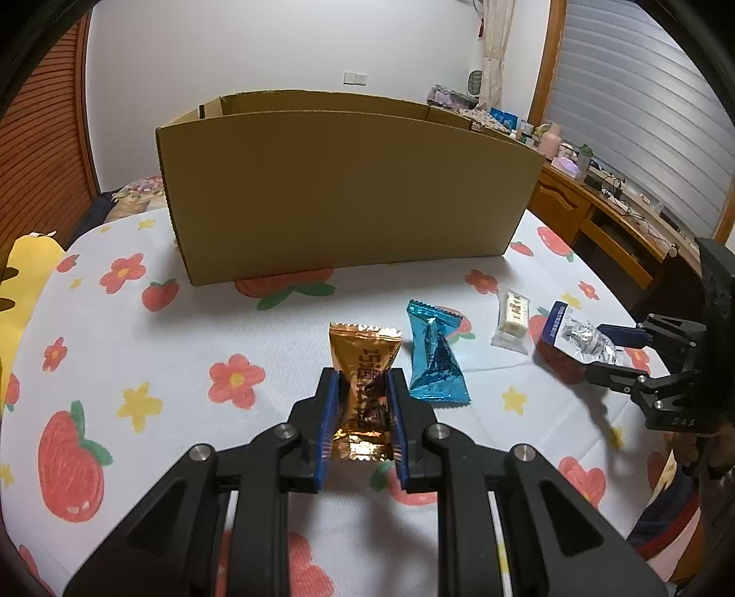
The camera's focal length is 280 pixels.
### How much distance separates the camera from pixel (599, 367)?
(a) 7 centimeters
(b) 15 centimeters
(b) 15 centimeters

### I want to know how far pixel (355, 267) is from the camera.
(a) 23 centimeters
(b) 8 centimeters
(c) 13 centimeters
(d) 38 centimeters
(a) 23 centimeters

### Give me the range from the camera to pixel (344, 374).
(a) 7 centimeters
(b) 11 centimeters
(b) 11 centimeters

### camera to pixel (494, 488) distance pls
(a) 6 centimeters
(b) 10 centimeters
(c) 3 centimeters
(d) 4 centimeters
(a) 6 centimeters

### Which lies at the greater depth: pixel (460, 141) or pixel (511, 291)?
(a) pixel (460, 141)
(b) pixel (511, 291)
(b) pixel (511, 291)

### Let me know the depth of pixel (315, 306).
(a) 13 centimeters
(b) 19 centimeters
(b) 19 centimeters

